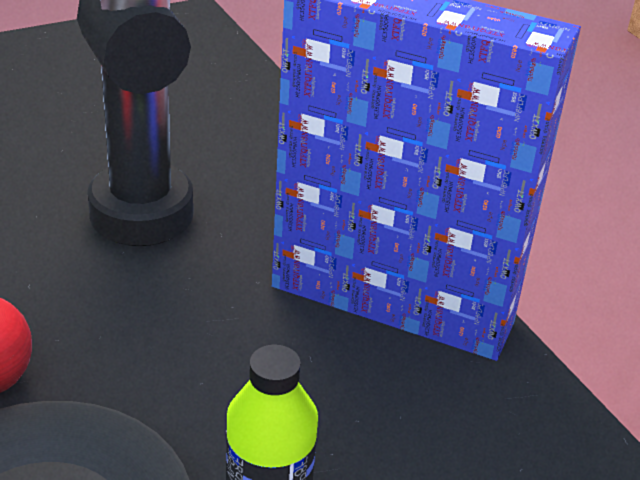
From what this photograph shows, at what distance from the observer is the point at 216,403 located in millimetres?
834

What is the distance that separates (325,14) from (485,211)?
18.5cm

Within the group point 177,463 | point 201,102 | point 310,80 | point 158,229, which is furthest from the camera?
point 201,102

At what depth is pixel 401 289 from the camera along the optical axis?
34.92 inches

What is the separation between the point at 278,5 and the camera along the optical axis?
3397 millimetres

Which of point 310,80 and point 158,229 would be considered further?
point 158,229

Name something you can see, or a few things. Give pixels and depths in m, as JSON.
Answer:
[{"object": "box", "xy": [416, 159], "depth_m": 0.811}]

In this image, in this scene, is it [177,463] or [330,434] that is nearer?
[177,463]

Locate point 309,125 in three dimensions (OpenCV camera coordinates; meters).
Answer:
(-0.008, -0.087, 0.833)

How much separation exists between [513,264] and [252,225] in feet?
0.92

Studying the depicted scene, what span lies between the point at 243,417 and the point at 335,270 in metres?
0.26

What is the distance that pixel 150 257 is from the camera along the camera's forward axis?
96.7 centimetres

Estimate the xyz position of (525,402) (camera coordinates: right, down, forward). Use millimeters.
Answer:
(159, 126, 854)

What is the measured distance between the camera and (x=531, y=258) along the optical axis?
247.2 cm

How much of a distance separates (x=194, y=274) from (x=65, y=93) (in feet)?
1.09

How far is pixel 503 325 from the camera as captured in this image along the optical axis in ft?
2.84

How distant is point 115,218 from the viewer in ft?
3.14

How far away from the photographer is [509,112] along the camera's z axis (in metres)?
0.76
